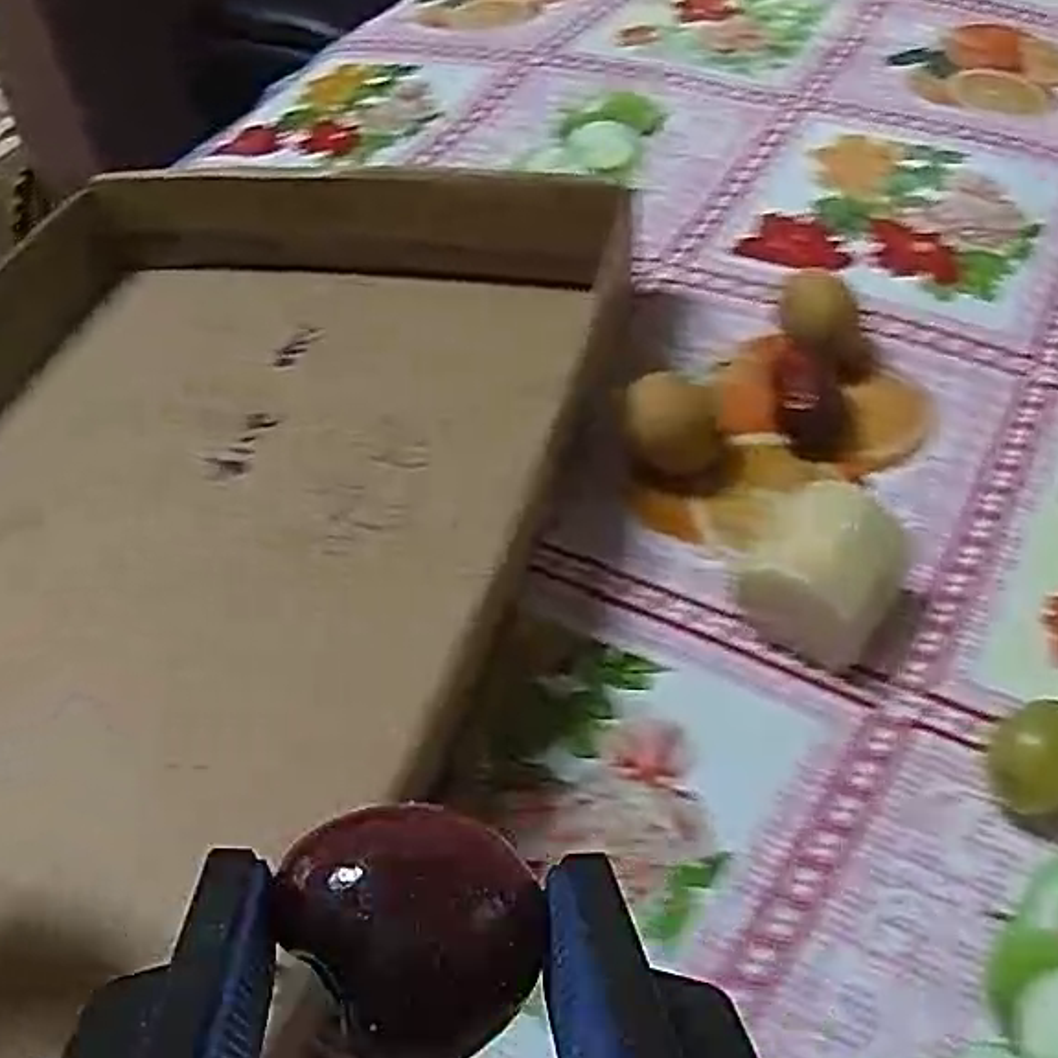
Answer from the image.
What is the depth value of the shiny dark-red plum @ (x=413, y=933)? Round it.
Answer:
~0.11 metres
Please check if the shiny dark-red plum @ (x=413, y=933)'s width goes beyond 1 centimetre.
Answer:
Yes
